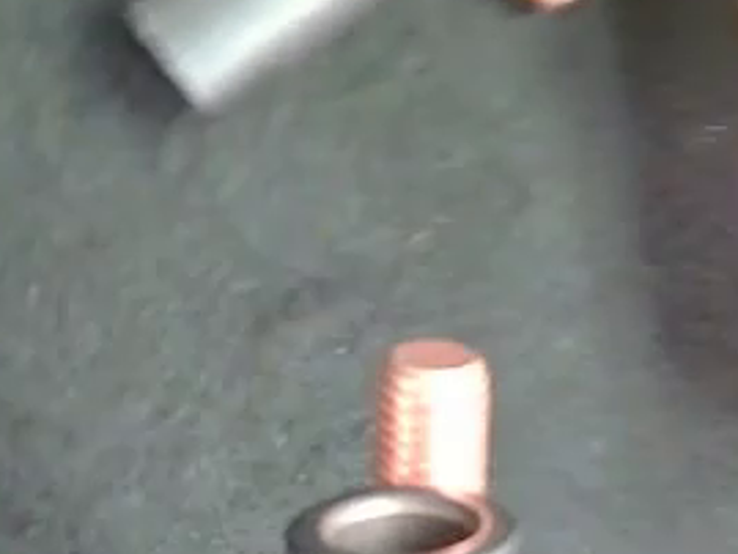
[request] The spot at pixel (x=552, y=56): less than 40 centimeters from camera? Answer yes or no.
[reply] yes
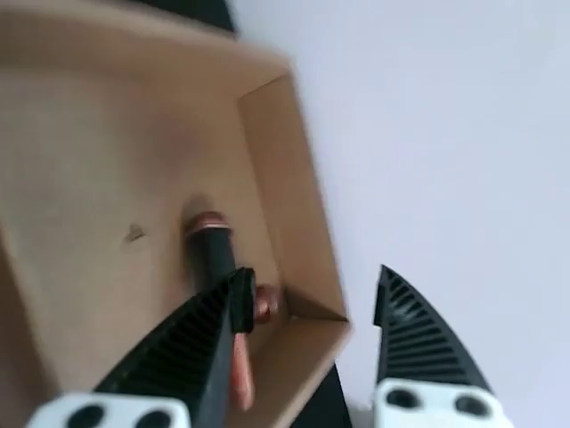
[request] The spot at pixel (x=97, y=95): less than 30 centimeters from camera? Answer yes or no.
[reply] yes
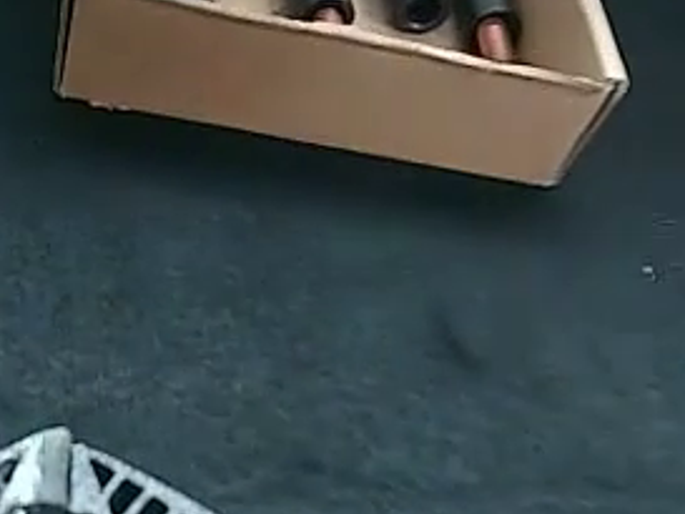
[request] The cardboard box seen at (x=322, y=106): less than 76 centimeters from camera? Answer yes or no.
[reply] yes
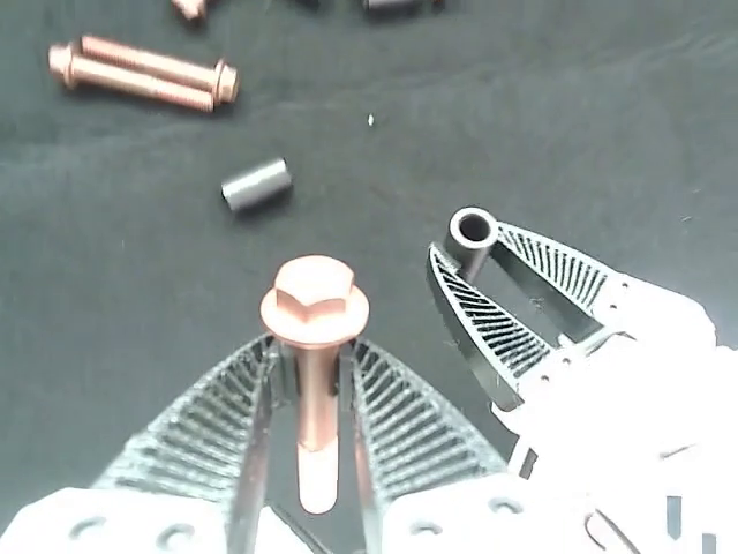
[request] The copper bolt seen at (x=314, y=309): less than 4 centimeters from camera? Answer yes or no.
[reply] no
